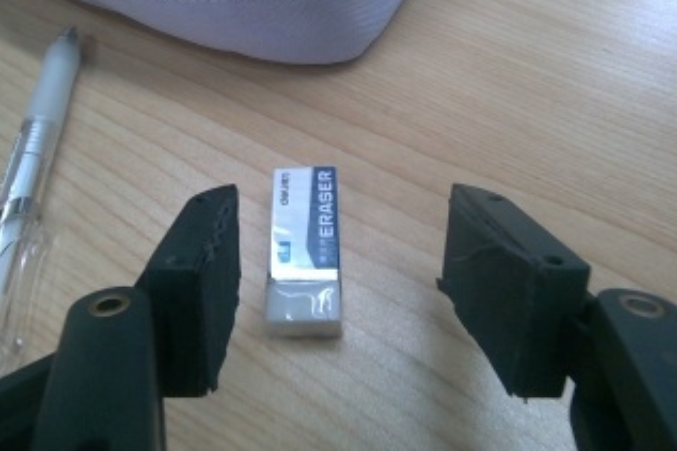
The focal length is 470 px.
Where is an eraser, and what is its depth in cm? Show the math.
Position in the image: (306, 251)
Edge pixels: (303, 167), (303, 334)
Span in the image = 334 - 167 = 167 px
True span ≈ 4.3 cm
Depth = focal length × true span / span in the image = 470 × 4.3 / 167 = 12.1 cm
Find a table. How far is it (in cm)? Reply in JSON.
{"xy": [601, 99], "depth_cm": 14.7}
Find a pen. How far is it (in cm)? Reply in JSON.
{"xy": [22, 204], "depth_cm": 13.1}
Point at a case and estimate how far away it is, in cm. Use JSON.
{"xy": [280, 3], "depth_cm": 13.6}
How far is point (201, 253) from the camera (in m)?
0.073
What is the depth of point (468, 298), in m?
0.086
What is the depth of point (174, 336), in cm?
7.0
